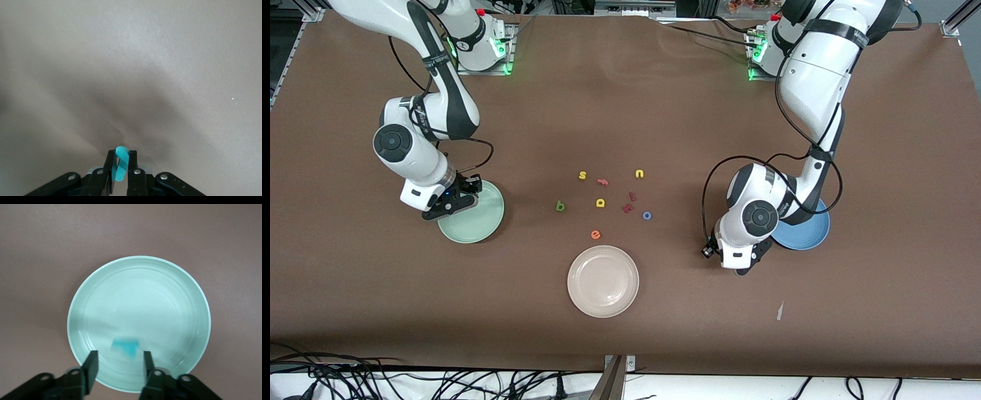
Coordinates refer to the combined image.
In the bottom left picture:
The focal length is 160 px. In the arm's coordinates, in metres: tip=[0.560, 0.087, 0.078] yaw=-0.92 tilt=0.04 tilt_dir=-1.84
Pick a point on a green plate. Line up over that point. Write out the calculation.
Green plate: pixel (139, 285)
Where the gripper would land: (123, 334)
Error right in the picture ≈ 0.025 m
Error up in the picture ≈ 0.073 m
Picture right, in the arm's axes = (cos(yaw), sin(yaw)) = (cos(-0.92), sin(-0.92)) = (0.606, -0.796)
Picture up, in the arm's axes = (-sin(yaw), cos(yaw)) = (0.796, 0.606)
Move = error right × picture right + error up × picture up = 0.025 × (0.606, -0.796) + 0.073 × (0.796, 0.606) = (0.073, 0.024) m
Target = tip + move = (0.560, 0.087) + (0.073, 0.024) = (0.633, 0.111) m
Distance to move = √(0.073² + 0.024²) = 0.077 m
Lined up to begin with (within 0.02 m)? 0.077 ≥ 0.02, so no
